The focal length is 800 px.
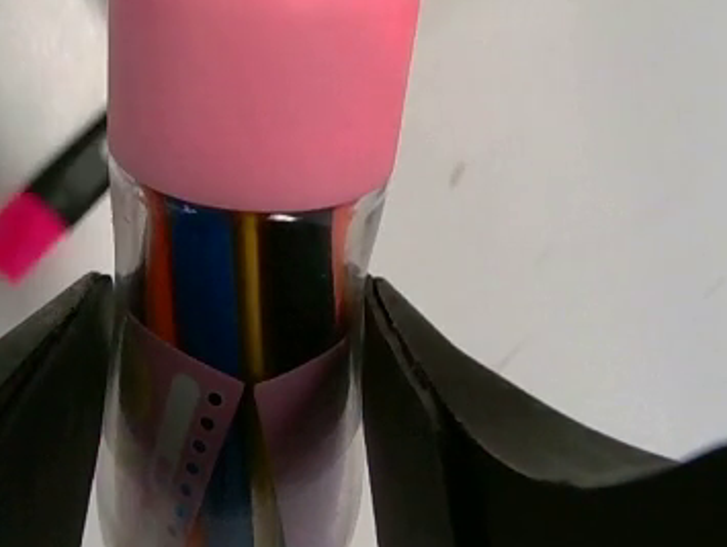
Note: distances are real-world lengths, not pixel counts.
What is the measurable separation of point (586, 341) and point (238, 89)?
1.378 ft

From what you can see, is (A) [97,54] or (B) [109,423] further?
(A) [97,54]

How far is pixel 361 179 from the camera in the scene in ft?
0.369

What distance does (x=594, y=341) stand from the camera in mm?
491

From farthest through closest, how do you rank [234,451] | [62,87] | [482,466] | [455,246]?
1. [455,246]
2. [62,87]
3. [234,451]
4. [482,466]

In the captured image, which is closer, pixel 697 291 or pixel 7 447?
pixel 7 447

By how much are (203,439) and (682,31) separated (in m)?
0.447

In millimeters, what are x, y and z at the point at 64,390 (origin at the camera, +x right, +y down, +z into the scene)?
(-39, 15, 103)

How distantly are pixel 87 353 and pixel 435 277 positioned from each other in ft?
1.077

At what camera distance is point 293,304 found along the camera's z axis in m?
0.116

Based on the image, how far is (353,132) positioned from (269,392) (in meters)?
0.041

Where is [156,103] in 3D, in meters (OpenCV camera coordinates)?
(-0.027, -0.022, 0.102)

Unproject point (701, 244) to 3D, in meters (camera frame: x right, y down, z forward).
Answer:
(0.205, -0.019, 0.516)

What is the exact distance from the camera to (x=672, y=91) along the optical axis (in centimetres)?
48.4

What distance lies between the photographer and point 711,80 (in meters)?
0.496

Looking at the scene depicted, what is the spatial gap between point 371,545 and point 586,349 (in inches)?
6.58

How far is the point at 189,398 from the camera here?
12.0cm

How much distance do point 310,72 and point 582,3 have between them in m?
0.390

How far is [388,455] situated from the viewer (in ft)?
0.363

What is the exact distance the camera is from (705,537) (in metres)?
0.040

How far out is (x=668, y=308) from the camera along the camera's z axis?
0.512 m

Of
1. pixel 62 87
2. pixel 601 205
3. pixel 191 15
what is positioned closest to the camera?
pixel 191 15

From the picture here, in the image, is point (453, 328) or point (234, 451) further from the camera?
point (453, 328)
